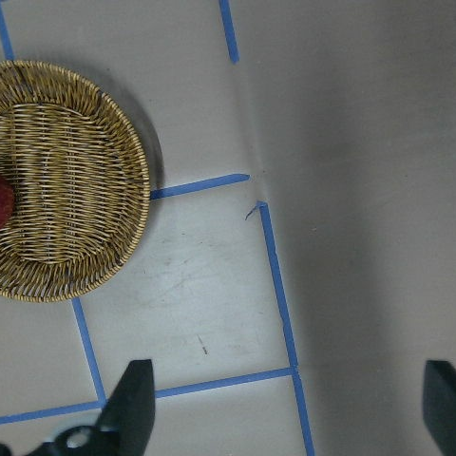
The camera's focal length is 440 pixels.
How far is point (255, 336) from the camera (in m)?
0.512
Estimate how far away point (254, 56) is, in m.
0.467
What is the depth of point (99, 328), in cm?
51.4
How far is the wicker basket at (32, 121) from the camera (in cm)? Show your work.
True span ≈ 25.0 cm
Edges: (43, 63), (43, 301)
Span in pixels = 301 − 63 = 238 px
Distance from the camera = focal length × true span ÷ span in pixels = 440 × 25.0 ÷ 238 = 46.2 cm
